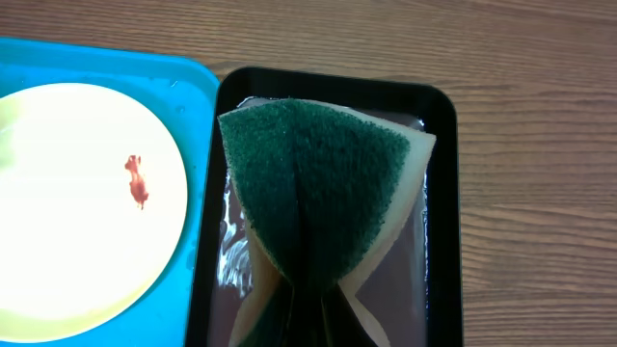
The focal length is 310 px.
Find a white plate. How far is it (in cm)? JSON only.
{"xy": [89, 245], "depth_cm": 23.7}
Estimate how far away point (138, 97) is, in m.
0.27
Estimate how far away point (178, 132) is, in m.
0.26
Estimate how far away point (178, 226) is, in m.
0.24
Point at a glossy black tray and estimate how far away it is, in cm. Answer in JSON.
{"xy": [415, 99], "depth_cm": 26.2}
